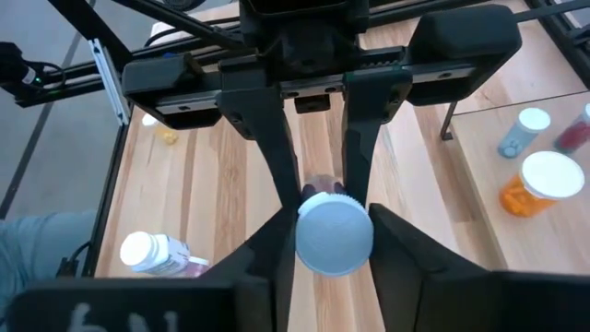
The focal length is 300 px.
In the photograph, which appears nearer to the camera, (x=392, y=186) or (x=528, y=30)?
(x=392, y=186)

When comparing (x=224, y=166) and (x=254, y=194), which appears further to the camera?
(x=224, y=166)

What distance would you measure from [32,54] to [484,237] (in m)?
2.918

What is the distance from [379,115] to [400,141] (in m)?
0.307

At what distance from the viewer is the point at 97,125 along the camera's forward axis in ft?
5.377

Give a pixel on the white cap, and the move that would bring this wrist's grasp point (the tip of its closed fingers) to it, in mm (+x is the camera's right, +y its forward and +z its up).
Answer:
(334, 233), offset (1, -16, -2)

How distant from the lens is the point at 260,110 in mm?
139

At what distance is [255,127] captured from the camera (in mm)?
142

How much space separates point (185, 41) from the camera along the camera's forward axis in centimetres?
61.0

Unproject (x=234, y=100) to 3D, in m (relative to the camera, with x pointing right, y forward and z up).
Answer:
(-0.030, 0.138, 0.031)

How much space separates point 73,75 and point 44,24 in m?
2.424

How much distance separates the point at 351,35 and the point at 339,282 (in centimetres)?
29.5

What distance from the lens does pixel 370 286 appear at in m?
0.348

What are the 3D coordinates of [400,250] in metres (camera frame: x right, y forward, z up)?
(0.025, 0.072, -0.020)

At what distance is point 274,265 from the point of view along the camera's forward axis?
0.066 meters

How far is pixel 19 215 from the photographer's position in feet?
4.761

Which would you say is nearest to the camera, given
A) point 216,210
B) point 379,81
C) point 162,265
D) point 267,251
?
point 267,251

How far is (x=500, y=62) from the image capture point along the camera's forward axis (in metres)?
0.139
